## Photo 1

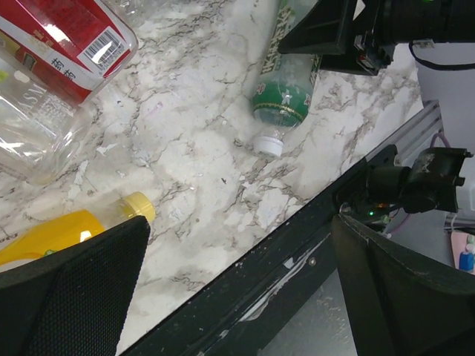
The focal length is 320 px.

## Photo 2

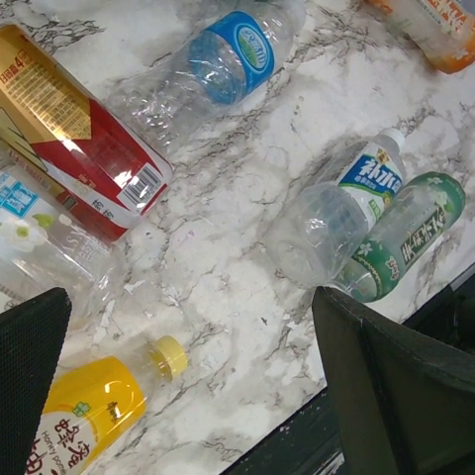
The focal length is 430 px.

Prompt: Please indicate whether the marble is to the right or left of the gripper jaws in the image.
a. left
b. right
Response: b. right

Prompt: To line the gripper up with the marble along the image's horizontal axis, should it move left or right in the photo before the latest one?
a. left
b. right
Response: a. left

